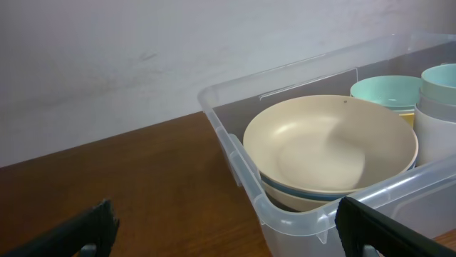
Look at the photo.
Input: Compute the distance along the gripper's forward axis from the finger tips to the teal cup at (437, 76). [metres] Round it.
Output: 0.20 metres
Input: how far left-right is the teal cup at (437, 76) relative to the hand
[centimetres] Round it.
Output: right by 24 centimetres
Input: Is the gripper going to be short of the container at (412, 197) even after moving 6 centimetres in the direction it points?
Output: nope
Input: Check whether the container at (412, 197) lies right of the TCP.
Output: yep
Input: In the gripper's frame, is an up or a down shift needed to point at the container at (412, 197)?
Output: down
